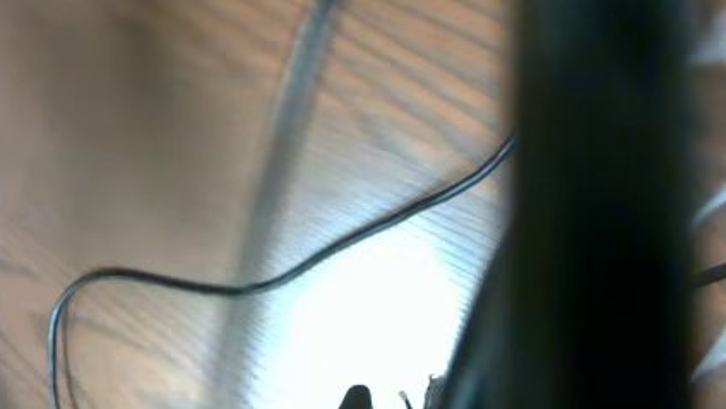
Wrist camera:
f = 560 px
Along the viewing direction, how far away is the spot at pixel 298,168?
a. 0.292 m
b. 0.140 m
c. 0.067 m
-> a
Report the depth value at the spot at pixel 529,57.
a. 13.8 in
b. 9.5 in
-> b
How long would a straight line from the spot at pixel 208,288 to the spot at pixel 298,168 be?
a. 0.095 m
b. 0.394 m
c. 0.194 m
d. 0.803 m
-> a
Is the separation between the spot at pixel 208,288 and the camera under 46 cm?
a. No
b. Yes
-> b
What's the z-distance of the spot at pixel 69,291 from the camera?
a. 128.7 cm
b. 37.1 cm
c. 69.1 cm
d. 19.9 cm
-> b
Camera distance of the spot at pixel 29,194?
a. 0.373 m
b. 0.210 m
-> a
